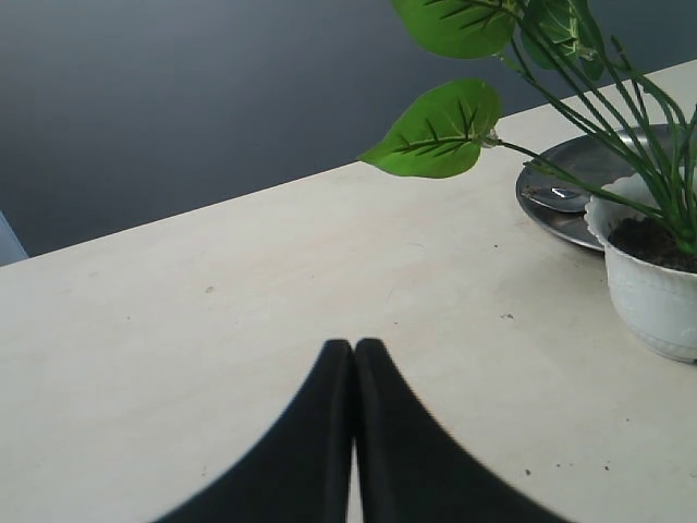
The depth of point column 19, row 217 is 38 inches.
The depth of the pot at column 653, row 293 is 13 inches.
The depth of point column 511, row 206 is 22 inches.
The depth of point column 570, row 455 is 12 inches.
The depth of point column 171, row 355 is 18 inches.
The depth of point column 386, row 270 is 20 inches.
